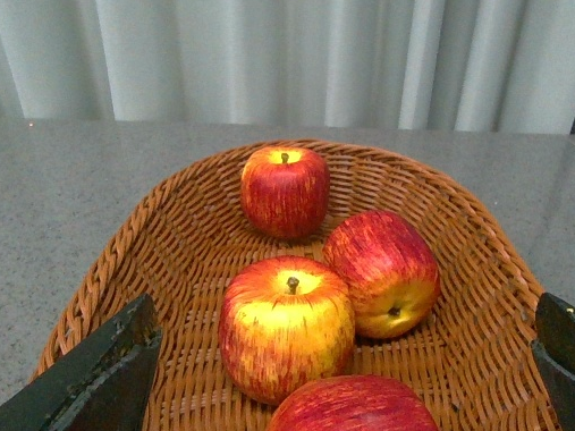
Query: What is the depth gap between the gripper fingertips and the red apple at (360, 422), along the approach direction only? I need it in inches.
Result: about 0.8 in
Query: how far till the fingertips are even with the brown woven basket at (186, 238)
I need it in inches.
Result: about 7.8 in
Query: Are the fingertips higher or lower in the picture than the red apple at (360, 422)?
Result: higher
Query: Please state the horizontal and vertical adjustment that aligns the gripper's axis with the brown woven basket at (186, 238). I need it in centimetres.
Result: 9.0 cm left, 11.8 cm down
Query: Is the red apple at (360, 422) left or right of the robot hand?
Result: right
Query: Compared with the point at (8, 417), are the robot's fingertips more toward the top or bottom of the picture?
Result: top
